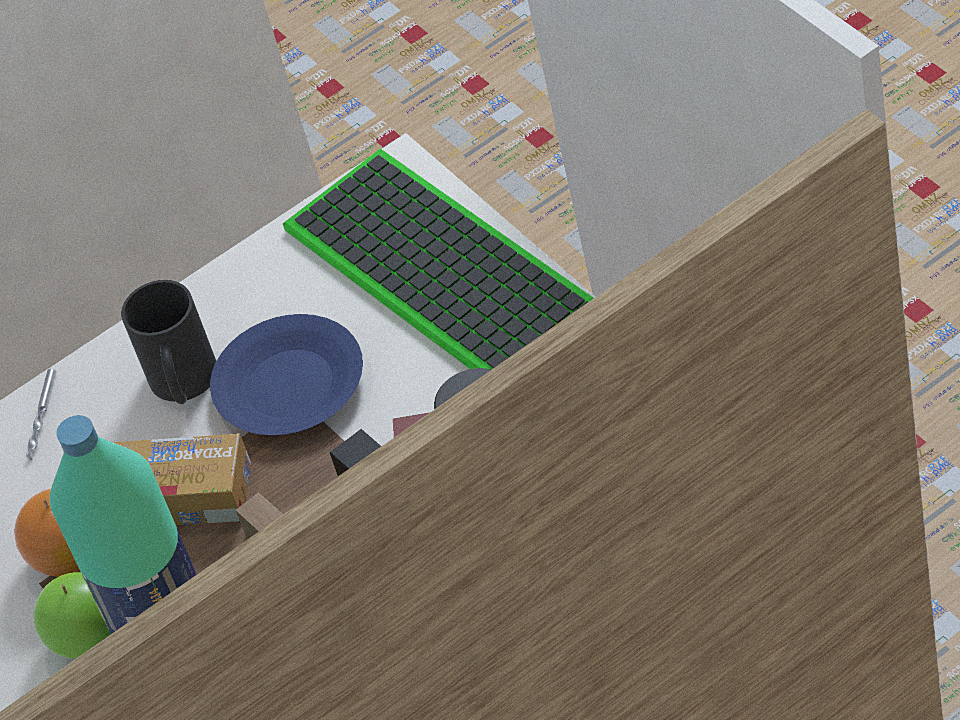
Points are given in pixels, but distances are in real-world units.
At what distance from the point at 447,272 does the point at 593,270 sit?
494mm

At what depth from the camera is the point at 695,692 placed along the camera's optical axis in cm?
230.6

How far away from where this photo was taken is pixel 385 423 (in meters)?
2.636

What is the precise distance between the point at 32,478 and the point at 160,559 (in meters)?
0.346

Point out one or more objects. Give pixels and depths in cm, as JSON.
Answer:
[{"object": "bottle", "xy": [116, 524], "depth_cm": 230.7}]

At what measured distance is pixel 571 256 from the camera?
395.7cm

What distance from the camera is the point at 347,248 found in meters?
2.764

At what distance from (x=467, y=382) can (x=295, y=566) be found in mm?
577

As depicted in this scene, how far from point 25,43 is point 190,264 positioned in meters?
0.411

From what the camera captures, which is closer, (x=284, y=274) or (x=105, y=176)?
(x=284, y=274)

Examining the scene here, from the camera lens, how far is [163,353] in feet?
8.610

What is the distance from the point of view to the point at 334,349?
105.90 inches

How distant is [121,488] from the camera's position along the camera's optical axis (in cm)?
230.3

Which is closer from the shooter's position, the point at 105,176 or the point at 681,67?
the point at 681,67

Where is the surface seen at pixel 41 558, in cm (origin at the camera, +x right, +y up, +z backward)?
(-39.0, -17.6, -253.9)

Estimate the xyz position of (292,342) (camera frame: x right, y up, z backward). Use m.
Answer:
(-0.178, 0.017, -2.709)

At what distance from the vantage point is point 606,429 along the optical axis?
2.023m

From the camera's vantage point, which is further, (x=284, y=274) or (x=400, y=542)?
(x=284, y=274)
